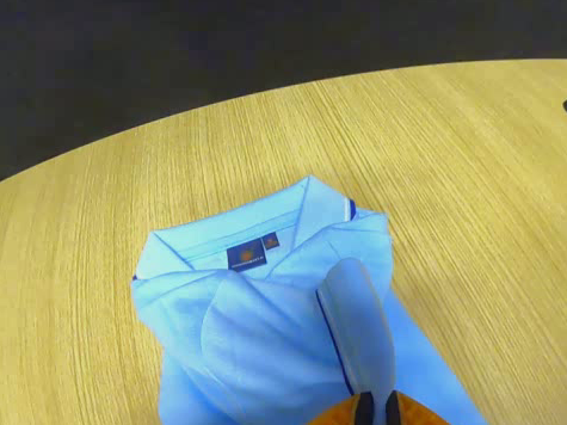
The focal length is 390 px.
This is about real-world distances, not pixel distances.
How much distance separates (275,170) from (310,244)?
4.29 inches

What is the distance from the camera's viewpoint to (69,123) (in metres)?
0.362

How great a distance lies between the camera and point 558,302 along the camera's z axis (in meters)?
0.206

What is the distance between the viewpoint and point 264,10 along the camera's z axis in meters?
0.292

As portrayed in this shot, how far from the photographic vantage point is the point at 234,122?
38.0cm

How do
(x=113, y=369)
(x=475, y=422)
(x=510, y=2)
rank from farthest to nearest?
1. (x=510, y=2)
2. (x=113, y=369)
3. (x=475, y=422)

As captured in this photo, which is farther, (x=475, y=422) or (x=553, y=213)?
(x=553, y=213)

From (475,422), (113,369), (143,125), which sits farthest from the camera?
(143,125)

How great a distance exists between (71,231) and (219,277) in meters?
0.205

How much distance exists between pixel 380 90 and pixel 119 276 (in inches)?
12.76

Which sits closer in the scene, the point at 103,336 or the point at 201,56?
the point at 103,336

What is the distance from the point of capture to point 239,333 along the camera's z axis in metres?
0.212

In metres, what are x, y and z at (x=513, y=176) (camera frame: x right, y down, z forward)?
(0.195, -0.040, 0.284)

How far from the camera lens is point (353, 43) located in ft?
1.112

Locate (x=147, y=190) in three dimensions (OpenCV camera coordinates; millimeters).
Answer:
(-131, -25, 349)

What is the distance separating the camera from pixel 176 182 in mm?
348

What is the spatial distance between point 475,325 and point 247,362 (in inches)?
5.73

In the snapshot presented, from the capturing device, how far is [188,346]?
0.216 m

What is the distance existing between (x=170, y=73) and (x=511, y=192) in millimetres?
337

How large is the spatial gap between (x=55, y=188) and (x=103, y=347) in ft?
0.735

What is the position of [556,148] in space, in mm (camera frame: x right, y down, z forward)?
(258, -78, 296)

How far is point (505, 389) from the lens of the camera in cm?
17.9
